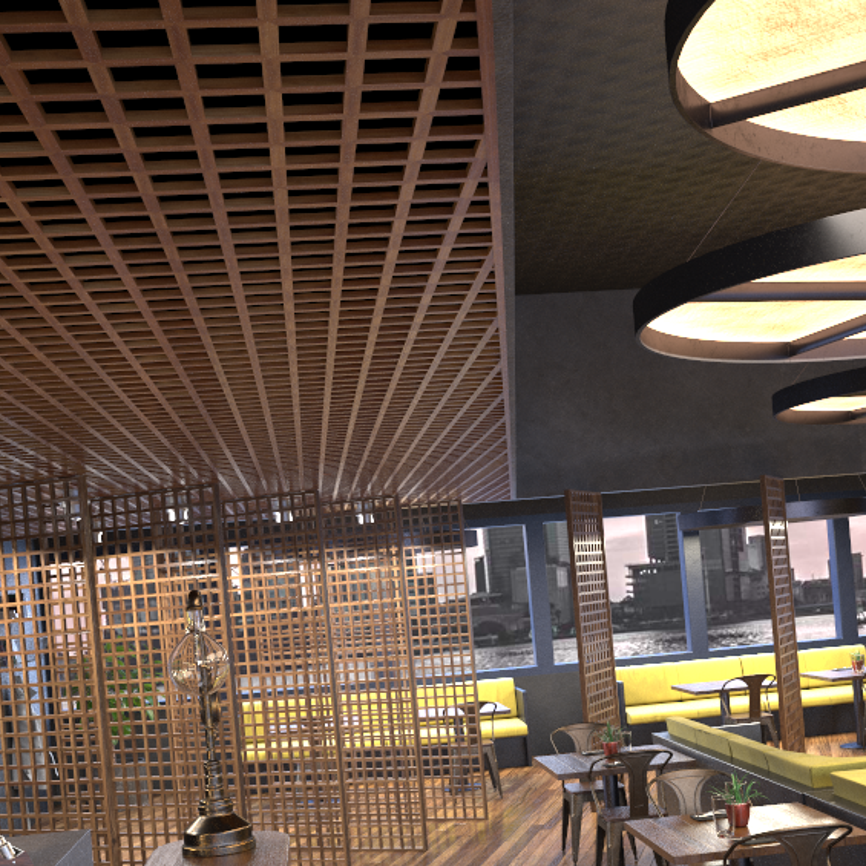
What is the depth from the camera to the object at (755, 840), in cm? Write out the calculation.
Edge pixels: (727, 842), (775, 839)
Actual size across the line of sight ~ 21.2 cm
Apparent size = sqrt((775 - 727)**2 + (842 - 839)**2) = 48 px
Focal length ~ 1360 px
Distance = focal length * actual size / apparent size = 1360 * 21.2 / 48 = 600.7 cm
